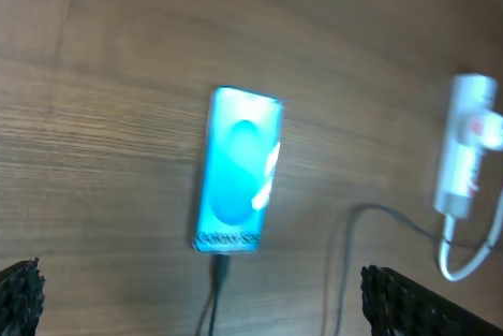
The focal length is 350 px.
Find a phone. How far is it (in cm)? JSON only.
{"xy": [246, 113], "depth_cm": 30.9}
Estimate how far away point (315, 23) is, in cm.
35.0
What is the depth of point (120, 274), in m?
0.274
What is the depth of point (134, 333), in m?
0.285
